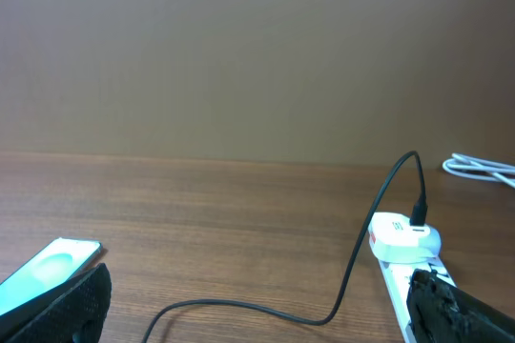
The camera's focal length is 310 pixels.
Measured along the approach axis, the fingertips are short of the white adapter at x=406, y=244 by 7.6in.
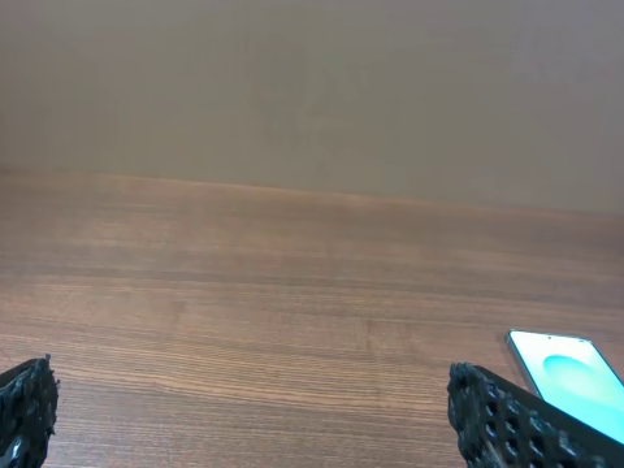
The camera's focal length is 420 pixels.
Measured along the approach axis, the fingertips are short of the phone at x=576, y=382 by 6.6in.
